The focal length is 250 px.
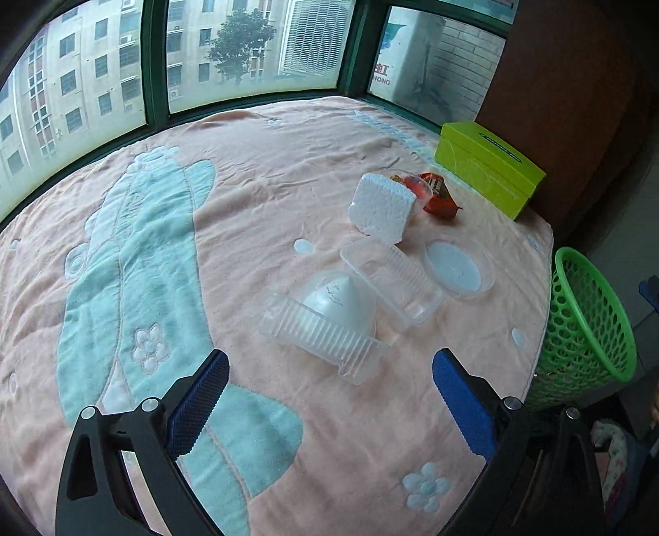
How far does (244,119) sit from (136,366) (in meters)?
0.50

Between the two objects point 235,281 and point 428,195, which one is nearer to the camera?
point 235,281

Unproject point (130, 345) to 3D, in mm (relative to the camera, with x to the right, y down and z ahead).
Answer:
(-163, 53, 156)

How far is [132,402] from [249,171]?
30.3 cm

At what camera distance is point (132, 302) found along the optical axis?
0.18 m

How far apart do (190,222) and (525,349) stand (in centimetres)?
38.9

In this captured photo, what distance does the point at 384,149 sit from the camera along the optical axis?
1.401ft

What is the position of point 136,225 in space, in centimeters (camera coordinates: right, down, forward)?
(-22.4, -6.4, 22.7)

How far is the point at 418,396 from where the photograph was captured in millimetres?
171

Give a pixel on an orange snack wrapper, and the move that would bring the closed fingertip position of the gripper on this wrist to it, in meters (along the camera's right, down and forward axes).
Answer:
[436, 194], offset (0.140, -0.146, 0.164)

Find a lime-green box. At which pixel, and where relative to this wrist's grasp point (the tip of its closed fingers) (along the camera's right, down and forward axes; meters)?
(486, 165), offset (0.283, -0.241, 0.226)

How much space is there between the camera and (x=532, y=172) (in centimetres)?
32.5

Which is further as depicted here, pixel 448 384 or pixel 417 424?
pixel 417 424

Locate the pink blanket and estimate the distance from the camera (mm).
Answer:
(255,197), 277 mm

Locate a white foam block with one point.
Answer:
[381,205]

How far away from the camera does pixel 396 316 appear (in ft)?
0.69

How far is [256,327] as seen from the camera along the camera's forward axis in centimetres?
18.7

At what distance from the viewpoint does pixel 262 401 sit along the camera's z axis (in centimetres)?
15.5

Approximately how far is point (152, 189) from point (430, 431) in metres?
0.41

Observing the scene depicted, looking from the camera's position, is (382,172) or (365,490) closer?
(365,490)

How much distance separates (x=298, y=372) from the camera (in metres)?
0.17

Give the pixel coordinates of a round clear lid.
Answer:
[457, 268]
